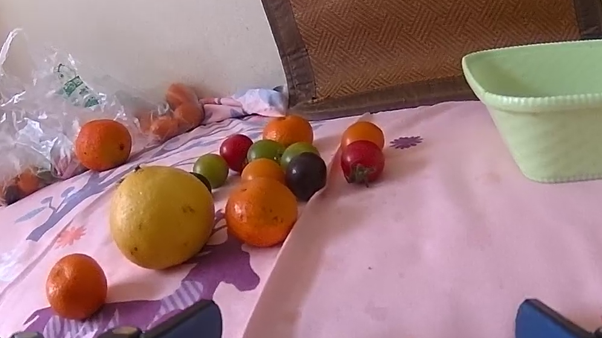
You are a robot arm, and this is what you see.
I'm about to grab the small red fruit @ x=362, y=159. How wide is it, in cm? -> 2.8
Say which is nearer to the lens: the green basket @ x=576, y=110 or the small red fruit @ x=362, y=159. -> green basket
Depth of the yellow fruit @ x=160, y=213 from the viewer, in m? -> 0.226
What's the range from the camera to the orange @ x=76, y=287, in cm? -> 20.5
